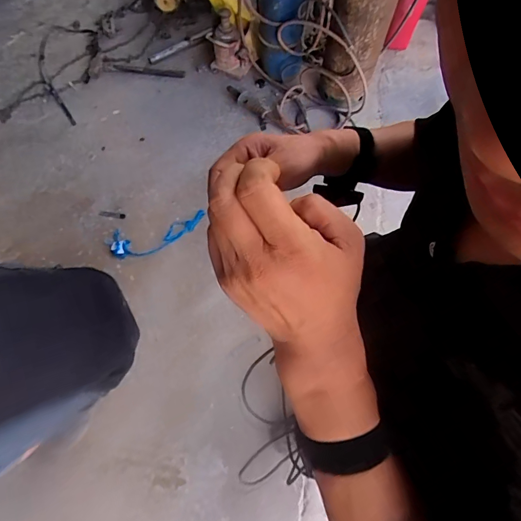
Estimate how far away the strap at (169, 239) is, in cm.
160.3
